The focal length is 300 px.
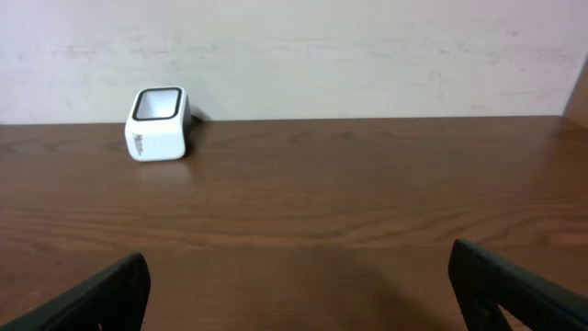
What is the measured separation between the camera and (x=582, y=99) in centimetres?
57.7

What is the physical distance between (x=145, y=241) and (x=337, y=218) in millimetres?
223

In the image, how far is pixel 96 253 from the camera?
320 millimetres

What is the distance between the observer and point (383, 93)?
0.596 meters

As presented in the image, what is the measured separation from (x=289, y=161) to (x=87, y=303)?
41.3cm

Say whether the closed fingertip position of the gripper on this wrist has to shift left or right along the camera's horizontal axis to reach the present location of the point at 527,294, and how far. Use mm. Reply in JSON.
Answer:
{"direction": "right", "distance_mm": 52}

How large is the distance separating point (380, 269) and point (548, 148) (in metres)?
0.425

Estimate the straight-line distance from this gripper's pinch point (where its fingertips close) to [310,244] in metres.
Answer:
0.238

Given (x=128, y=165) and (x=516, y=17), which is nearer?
(x=128, y=165)

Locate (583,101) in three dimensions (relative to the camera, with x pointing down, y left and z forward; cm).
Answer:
(-12.2, -56.8, 57.5)

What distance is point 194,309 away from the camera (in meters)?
0.263

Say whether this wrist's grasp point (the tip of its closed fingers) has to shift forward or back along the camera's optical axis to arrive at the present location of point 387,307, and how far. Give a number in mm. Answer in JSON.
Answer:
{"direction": "forward", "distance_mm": 165}

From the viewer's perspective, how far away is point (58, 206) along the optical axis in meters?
0.392

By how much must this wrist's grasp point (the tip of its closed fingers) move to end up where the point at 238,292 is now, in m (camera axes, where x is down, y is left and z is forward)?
(0.085, 0.049, 0.182)

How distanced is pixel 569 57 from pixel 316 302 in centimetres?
66.8

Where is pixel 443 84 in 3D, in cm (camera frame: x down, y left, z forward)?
(-15.8, -30.0, 58.6)

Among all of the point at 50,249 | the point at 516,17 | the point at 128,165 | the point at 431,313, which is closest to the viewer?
the point at 431,313

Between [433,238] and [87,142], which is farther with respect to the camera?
[87,142]

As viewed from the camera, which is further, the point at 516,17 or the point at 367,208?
the point at 516,17

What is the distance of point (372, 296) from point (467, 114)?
0.508 metres

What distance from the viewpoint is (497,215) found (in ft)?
1.176

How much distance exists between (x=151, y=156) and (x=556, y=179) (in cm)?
60.7

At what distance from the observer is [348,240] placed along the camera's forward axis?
32.9cm

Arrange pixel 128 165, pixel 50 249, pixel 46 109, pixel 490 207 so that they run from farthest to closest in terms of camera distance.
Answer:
1. pixel 46 109
2. pixel 128 165
3. pixel 490 207
4. pixel 50 249

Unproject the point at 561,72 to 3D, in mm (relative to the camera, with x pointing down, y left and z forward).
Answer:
(-178, -525, 573)

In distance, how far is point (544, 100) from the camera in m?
0.602

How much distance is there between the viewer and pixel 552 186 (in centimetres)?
40.9
